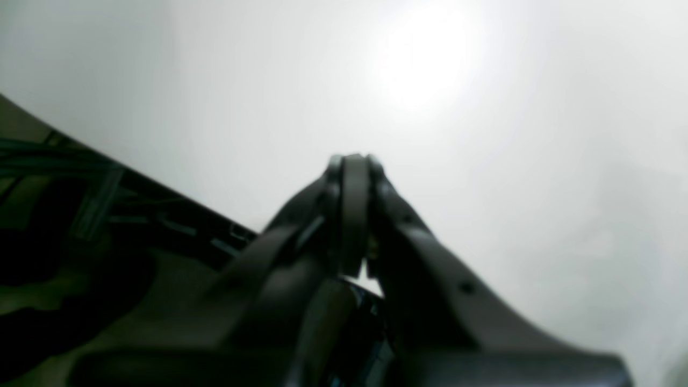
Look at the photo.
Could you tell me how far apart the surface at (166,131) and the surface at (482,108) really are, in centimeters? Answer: about 18.5 cm
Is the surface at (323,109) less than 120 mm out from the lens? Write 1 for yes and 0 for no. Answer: 0
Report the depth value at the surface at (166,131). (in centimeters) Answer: about 16.3 cm
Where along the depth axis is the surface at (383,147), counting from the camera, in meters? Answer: about 0.172 m
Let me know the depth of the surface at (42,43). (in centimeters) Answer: about 15.8 cm
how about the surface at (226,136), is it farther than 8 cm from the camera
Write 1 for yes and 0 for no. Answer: 1
